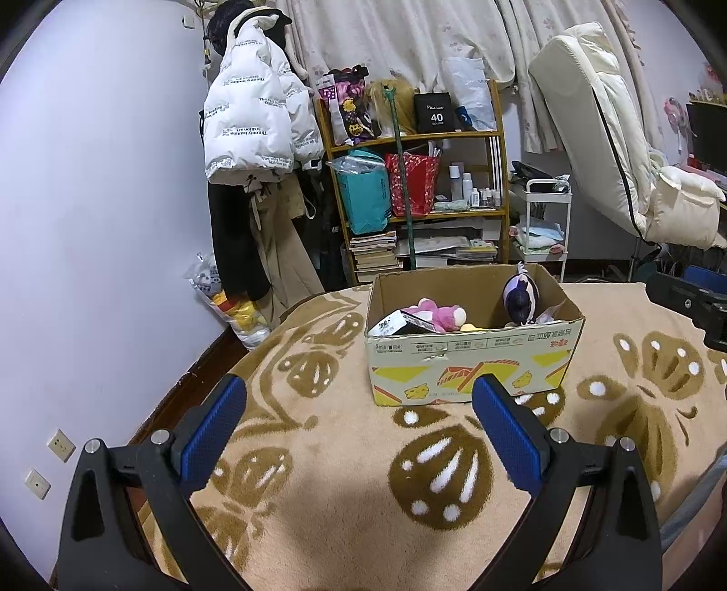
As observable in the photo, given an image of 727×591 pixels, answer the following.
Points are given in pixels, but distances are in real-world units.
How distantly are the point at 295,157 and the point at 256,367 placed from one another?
0.764m

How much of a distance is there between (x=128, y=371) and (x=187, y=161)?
910 mm

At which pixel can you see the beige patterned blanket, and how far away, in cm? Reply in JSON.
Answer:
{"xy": [346, 478], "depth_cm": 25.2}

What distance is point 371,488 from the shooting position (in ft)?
0.779

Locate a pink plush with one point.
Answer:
(436, 316)

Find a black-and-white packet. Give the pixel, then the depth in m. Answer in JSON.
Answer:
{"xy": [400, 324], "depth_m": 0.261}

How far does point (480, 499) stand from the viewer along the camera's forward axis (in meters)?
0.202

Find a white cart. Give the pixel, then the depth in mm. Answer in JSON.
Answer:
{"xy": [545, 218], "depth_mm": 1048}

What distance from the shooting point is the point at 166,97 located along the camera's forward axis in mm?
777

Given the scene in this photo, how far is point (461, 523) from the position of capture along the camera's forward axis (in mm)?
187

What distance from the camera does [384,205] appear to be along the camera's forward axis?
3.466 ft

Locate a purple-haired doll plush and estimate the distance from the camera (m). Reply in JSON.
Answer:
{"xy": [520, 296], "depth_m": 0.288}

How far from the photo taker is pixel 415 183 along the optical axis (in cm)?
100.4

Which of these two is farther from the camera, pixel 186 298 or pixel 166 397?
pixel 186 298

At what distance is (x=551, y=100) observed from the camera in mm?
747

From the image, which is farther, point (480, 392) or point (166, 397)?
point (166, 397)

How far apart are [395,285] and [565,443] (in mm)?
342

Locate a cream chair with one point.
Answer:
[605,137]

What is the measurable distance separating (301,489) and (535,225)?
45.50 inches

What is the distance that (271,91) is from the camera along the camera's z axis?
0.687 meters

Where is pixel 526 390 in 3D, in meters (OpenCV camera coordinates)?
(0.205, 0.115, 0.287)

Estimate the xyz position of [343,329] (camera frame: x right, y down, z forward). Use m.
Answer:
(-0.029, 0.058, 0.500)

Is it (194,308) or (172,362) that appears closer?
(172,362)
